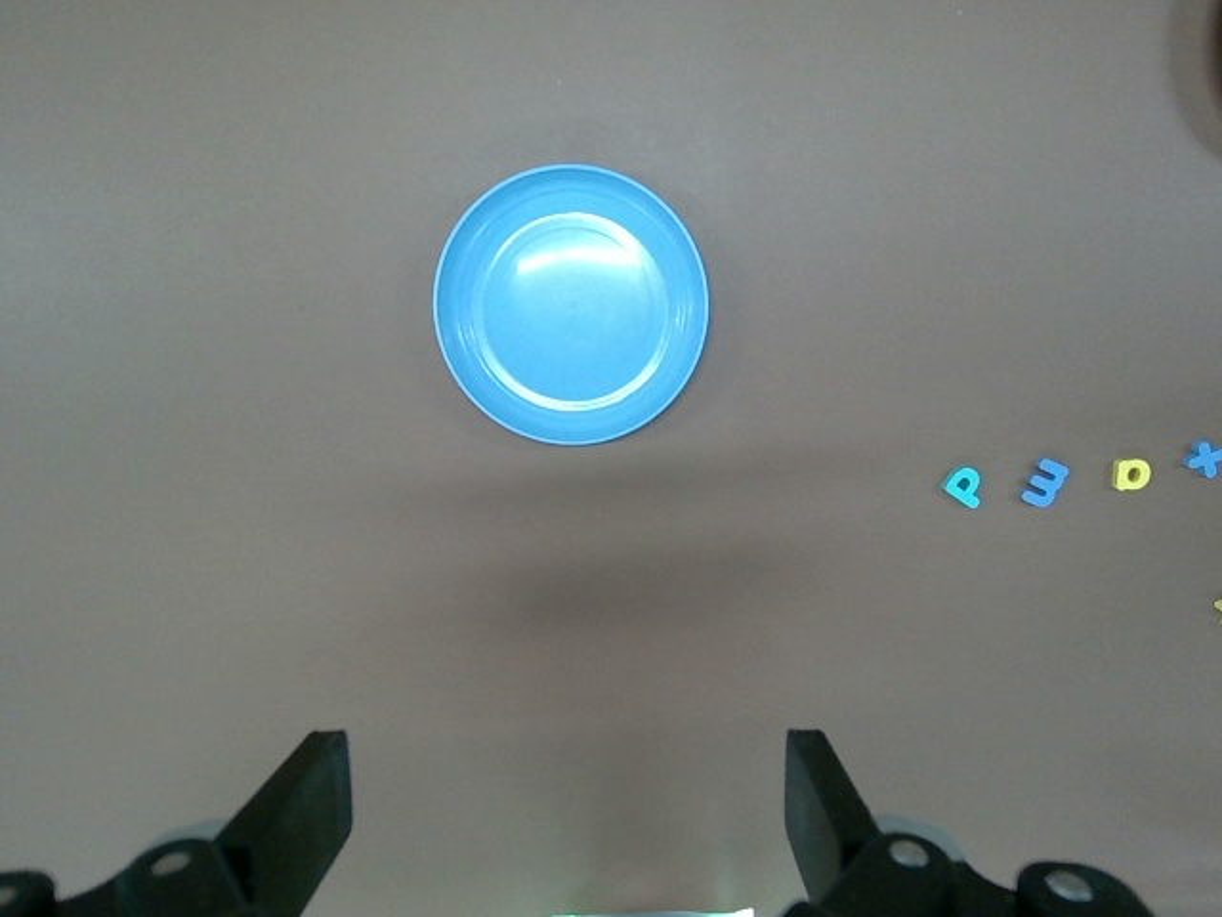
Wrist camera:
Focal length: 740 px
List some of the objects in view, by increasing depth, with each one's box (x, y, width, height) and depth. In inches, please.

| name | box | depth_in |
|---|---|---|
| blue plate | [433, 164, 275, 281] | 21.5 |
| cyan letter p | [941, 466, 40, 44] | 22.5 |

